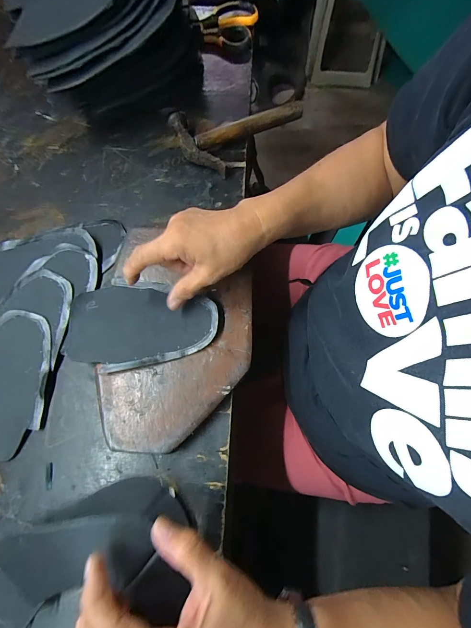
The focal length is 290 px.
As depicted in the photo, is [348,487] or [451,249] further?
[348,487]

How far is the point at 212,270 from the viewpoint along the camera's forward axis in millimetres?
301

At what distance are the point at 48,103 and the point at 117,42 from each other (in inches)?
7.36

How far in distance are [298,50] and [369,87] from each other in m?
0.461

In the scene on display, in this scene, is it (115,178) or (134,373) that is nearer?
(134,373)

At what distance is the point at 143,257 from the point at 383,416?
0.255 meters

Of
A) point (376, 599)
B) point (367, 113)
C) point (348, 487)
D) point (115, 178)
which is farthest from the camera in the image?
point (367, 113)

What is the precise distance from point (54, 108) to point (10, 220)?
0.641 ft

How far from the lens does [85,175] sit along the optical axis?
18.17 inches

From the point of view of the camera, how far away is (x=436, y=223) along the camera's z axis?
19.7 centimetres

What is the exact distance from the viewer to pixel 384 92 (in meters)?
1.365

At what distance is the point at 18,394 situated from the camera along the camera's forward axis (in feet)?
1.126

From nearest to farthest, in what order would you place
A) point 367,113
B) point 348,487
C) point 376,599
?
point 376,599, point 348,487, point 367,113

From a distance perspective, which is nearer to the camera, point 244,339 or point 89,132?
point 244,339

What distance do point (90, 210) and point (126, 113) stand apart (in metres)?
0.161

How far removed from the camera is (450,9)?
4.878 ft

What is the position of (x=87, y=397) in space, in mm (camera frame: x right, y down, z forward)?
(-171, 101, 344)

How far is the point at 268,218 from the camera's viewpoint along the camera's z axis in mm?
303

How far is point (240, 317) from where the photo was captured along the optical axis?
34.4 centimetres

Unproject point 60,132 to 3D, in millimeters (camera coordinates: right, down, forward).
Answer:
(-261, -267, 491)

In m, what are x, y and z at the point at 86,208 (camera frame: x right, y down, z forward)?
(-0.205, -0.141, 0.441)

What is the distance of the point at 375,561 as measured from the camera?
16.81 inches

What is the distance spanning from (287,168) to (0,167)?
1071 millimetres
